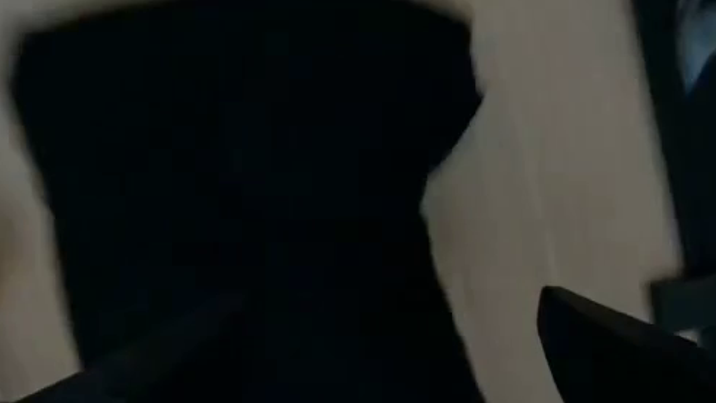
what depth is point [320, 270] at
about 22.0 cm

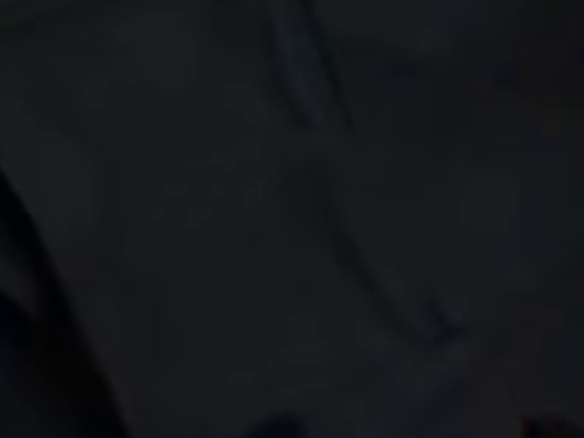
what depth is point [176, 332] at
about 19.2 cm

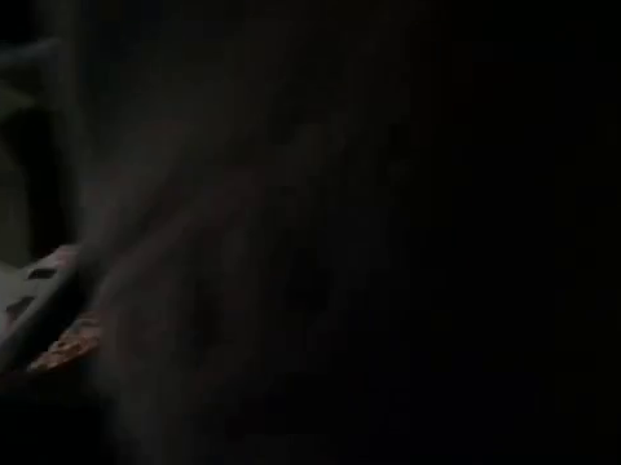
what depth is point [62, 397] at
about 5.8 cm

